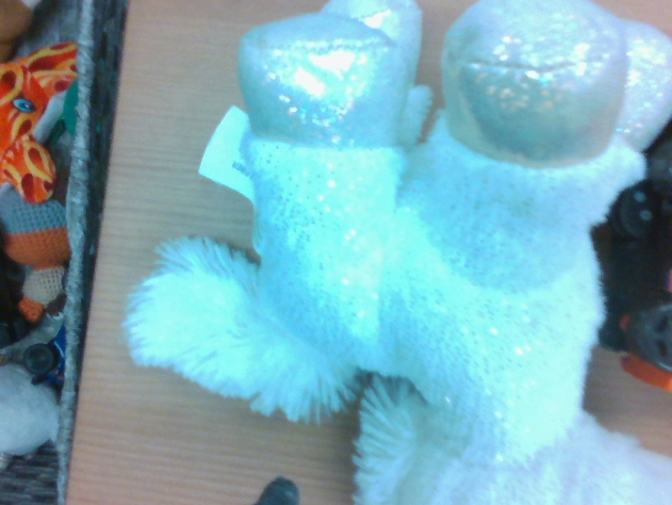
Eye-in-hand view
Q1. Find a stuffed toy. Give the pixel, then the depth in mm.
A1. x=450, y=250, 186 mm

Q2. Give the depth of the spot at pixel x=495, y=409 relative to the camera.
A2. 194 mm

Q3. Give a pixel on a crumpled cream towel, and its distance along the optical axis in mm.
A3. I can't see the crumpled cream towel here.

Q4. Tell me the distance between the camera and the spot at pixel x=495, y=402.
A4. 193 mm

